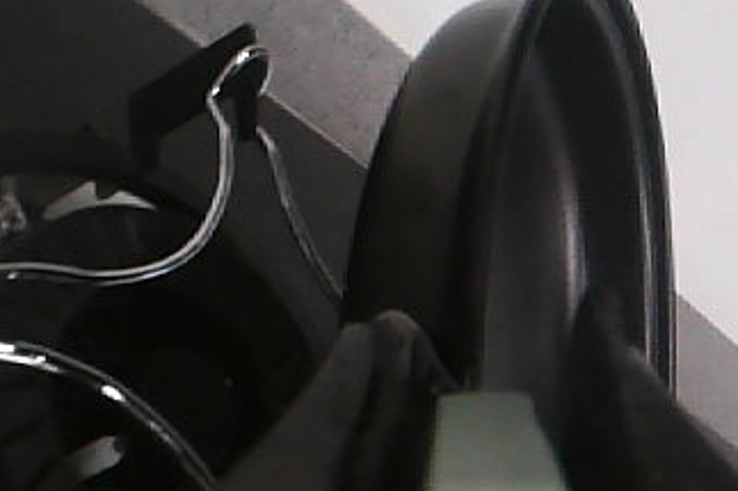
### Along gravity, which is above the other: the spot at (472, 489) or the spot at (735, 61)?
The spot at (472, 489).

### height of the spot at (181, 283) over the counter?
4.7 centimeters.

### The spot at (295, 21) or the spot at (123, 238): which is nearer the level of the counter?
The spot at (295, 21).

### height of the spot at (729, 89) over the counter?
11.3 centimeters.

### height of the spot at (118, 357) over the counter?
4.5 centimeters.

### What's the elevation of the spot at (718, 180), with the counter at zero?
7.3 centimeters.

